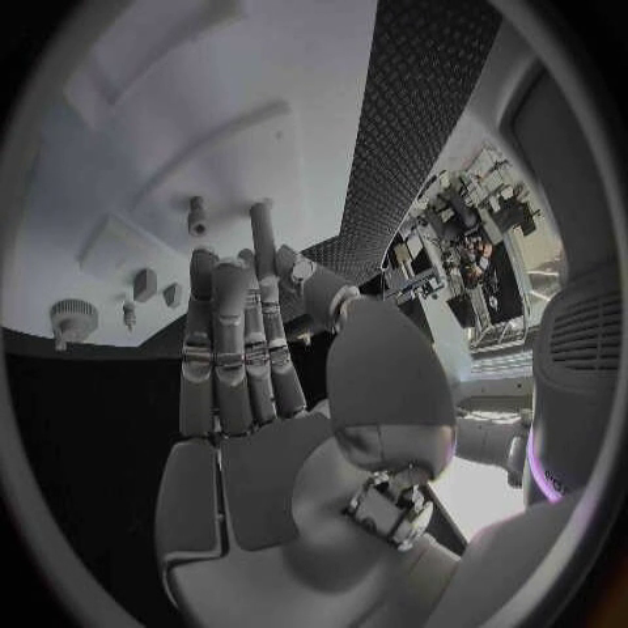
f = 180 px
Prompt: whats closer to the camera the small peg at column 198, row 213 or pixel column 217, row 230
Response: small peg at column 198, row 213

Prompt: whats closer to the camera pixel column 373, row 229 or pixel column 466, row 359
Response: pixel column 373, row 229

Prompt: whats closer to the camera pixel column 232, row 134 or pixel column 323, row 228
Response: pixel column 232, row 134

Prompt: whats closer to the camera pixel column 216, row 162 or pixel column 153, row 276
Response: pixel column 216, row 162

Prompt: Judging from the image, how far is the small peg at column 198, row 213 from pixel column 466, row 359 (centimeters)? Leave out the unit.
Response: 383

Prompt: Give an estimate of the distance between pixel column 232, row 134 and pixel column 153, row 276. (in centimeters) Leave out the unit.
Response: 12

